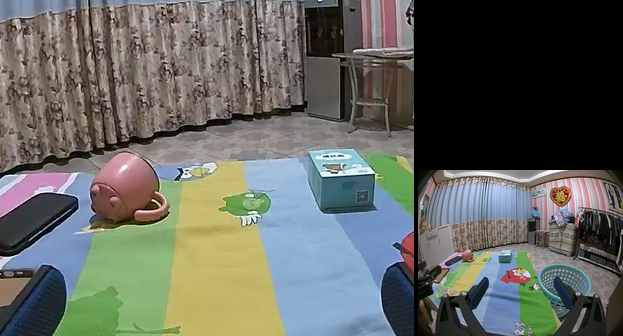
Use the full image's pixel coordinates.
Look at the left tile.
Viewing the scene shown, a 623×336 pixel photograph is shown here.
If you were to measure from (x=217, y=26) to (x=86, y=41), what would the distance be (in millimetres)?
1007

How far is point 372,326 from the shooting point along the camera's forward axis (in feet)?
0.869

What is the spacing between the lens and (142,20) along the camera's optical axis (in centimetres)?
247.8

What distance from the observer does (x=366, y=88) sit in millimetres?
2722

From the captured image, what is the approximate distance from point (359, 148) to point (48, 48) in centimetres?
200.5

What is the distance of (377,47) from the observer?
2.759m

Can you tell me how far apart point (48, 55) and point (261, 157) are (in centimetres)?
144.4

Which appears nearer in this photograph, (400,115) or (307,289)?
(307,289)

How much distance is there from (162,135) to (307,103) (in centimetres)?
125.4

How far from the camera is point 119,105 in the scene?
2.553 meters

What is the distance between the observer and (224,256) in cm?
39.5

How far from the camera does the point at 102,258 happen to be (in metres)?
0.404

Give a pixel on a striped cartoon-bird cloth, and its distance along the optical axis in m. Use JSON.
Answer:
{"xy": [221, 295], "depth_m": 0.334}

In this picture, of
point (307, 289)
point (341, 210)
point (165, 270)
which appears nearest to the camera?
point (307, 289)

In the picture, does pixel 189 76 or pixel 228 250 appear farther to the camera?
pixel 189 76

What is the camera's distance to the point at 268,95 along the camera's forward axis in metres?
3.123

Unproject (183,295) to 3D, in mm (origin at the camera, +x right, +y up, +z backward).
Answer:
(-22, -116, -339)

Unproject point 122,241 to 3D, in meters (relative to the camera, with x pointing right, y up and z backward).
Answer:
(-0.098, -0.085, -0.436)
